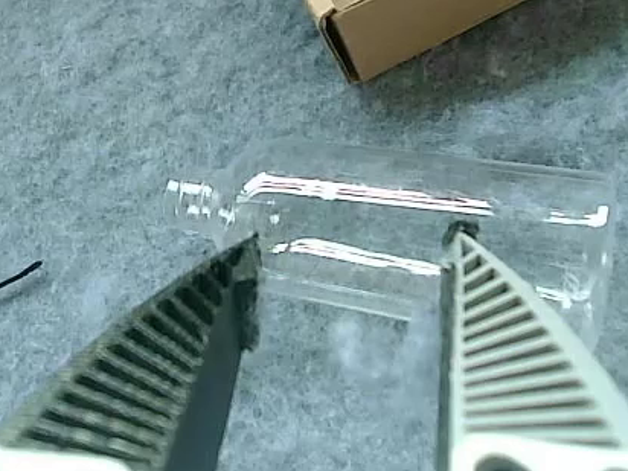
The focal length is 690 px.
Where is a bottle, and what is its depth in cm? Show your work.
Pixel: (349, 220)
Edges: (165, 198), (609, 262)
Apparent size = √((609 − 165)² + (262 − 198)²) = 449 px
True size ≈ 12.8 cm
Distance = focal length × true size ÷ apparent size = 690 × 12.8 ÷ 449 = 19.7 cm
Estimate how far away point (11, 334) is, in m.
0.221
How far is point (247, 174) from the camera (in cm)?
21.2
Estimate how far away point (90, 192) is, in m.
0.228
